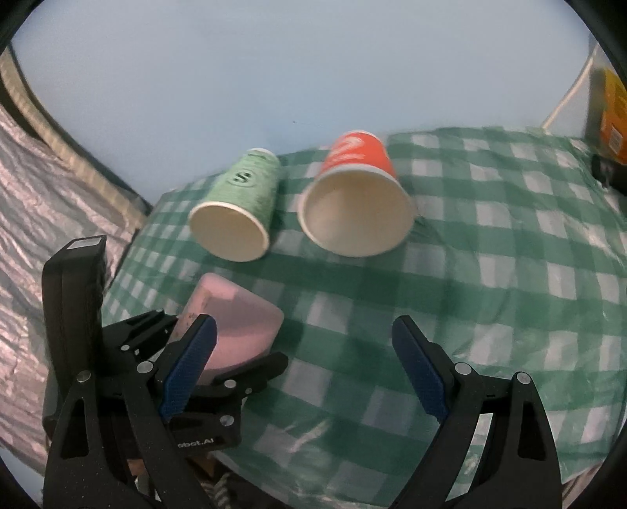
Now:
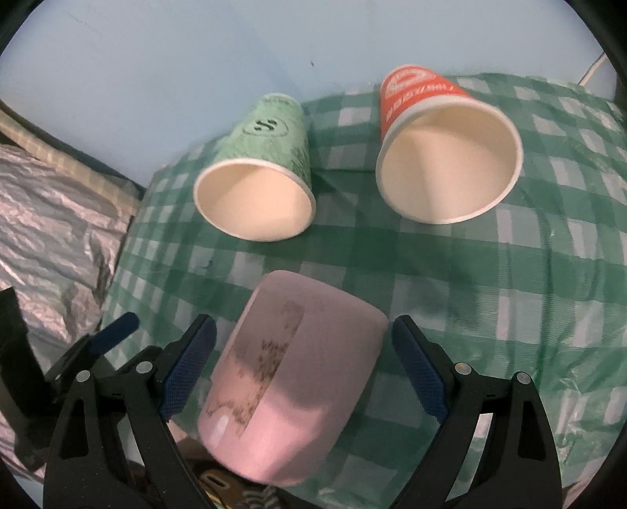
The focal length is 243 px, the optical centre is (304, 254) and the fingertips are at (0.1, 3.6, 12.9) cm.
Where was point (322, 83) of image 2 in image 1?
[303, 137]
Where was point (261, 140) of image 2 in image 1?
[236, 189]
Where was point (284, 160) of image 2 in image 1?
[248, 206]
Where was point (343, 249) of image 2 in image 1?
[285, 272]
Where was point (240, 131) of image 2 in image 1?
[224, 180]
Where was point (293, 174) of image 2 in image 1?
[252, 216]
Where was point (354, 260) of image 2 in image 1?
[291, 280]
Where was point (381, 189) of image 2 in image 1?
[308, 230]
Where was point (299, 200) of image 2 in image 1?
[257, 235]
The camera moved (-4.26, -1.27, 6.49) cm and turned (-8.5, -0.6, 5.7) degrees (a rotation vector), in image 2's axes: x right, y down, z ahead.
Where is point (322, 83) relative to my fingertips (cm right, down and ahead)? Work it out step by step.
Match in image 1: (303, 137)
Lens distortion: too large to triangulate
Depth by eye ~ 24.2 cm
Right of the camera ~ 2.2 cm
Down from the camera ~ -20.8 cm
Offset = (right, down, depth) - fingertips = (2.2, -20.8, 24.2) - (0.1, 3.6, 12.9) = (2.1, -24.4, 11.3) cm
Between the fingers? no
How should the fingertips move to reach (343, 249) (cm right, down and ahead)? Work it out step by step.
Match in image 1: (285, 272)
Lens distortion: small
Corrected for the turn = (285, 272) rotated by (8.5, 0.6, -5.7) degrees = (288, 238)
Shift in x = 288 - 343 = -55 px
Pixels from centre = 288 - 304 = -16 px
Depth = (focal length * move right - pixels from centre * move ahead) / shift = (243 * (-4.26) - (-16) * 6.49) / (-55) = (-1035.18 - (-103.84)) / (-55) = -931.34 / (-55) = 16.9 cm
Right of the camera = (x - centre x) * depth / focal length = (343 - 304) * 16.9 / 243 = 2.7 cm
Down from the camera = (y - centre y) * depth / focal length = (249 - 254) * 16.9 / 243 = -0.3 cm
Offset = (right, down, depth) - fingertips = (2.7, -0.3, 16.9) - (0.1, 3.6, 12.9) = (2.6, -3.9, 4.0) cm
Between the fingers? no
